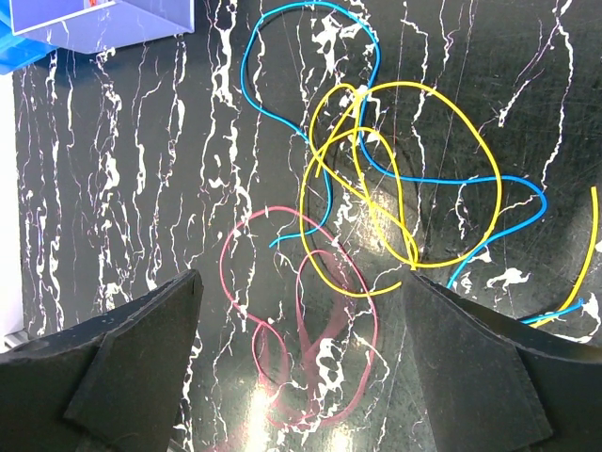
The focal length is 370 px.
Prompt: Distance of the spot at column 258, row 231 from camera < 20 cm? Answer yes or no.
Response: No.

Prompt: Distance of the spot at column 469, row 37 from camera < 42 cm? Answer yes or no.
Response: Yes.

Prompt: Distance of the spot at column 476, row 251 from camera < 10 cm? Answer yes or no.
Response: No.

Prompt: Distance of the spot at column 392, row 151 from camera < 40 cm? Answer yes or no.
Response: Yes.

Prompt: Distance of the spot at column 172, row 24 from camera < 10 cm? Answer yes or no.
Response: No.

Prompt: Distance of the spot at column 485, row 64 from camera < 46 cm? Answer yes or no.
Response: Yes.

